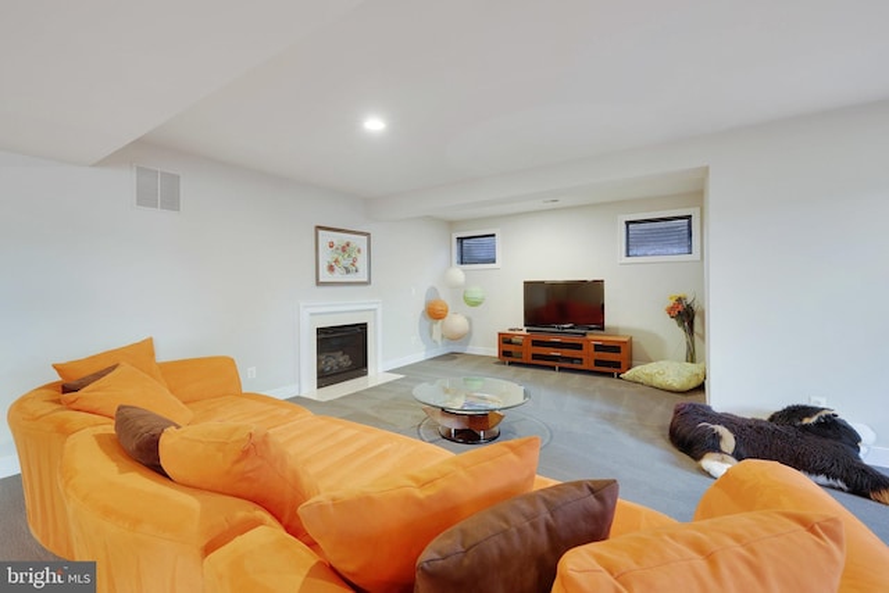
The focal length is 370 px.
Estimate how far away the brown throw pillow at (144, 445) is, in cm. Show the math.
Opposite edges: (119, 406), (168, 476)
True size ≈ 28.0 cm
Size in the image = √((168 − 119)² + (476 − 406)²) = 85 px
Depth = focal length × true size ÷ size in the image = 370 × 28.0 ÷ 85 = 121.9 cm
